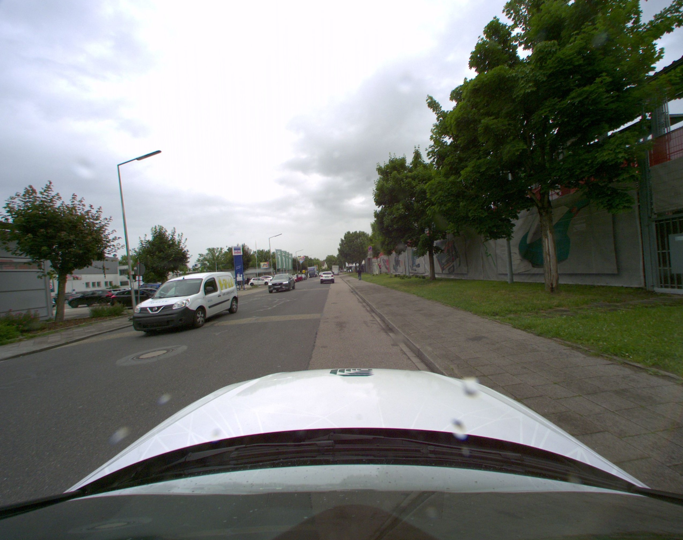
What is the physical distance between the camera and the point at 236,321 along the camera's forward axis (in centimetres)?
887

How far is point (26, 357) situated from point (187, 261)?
713 inches

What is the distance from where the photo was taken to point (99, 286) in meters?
77.6

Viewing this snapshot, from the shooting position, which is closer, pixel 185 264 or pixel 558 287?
pixel 558 287

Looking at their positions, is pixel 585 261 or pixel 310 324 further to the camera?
pixel 585 261

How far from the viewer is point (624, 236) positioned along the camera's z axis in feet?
25.0

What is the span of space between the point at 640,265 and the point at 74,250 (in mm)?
21801

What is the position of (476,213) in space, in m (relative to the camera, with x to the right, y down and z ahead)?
(4.40, -1.80, 8.34)

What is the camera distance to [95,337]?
932 cm

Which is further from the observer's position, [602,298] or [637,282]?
[637,282]

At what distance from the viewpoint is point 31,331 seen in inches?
432

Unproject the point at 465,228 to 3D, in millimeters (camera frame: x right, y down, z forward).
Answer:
(4299, -1407, 8894)

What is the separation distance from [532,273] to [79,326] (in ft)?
67.3

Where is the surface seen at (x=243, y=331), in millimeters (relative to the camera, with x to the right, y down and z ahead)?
(-2644, 1646, 7066)

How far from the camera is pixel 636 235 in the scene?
290 inches

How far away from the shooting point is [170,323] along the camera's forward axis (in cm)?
811

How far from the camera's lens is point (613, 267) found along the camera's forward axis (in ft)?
26.4

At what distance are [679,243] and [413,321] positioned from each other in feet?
23.0

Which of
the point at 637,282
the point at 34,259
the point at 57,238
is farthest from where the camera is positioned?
the point at 34,259

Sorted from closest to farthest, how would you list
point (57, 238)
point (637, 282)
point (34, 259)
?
point (637, 282), point (57, 238), point (34, 259)

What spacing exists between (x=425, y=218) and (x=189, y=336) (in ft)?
41.6

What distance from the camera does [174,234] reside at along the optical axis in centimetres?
2374

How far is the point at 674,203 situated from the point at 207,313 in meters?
13.7
